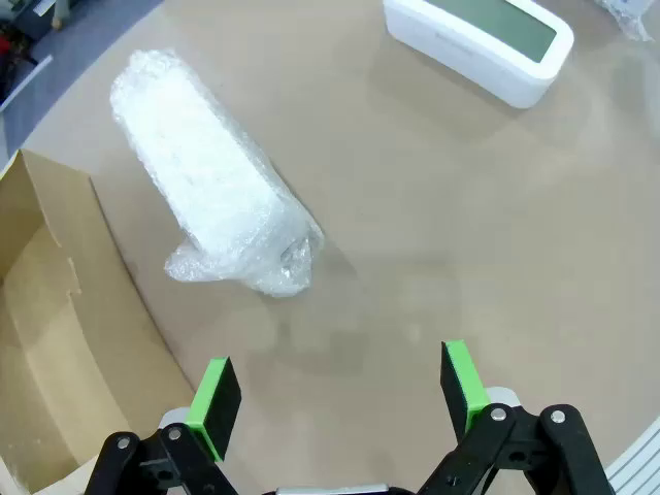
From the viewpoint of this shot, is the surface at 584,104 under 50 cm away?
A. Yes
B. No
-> A. Yes
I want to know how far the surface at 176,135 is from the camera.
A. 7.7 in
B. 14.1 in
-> A. 7.7 in
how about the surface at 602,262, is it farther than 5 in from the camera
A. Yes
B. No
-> A. Yes
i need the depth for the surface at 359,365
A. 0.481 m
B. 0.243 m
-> B. 0.243 m
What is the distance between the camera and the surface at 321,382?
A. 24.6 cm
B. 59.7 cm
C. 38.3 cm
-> A. 24.6 cm
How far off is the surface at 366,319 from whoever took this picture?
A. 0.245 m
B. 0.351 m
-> A. 0.245 m
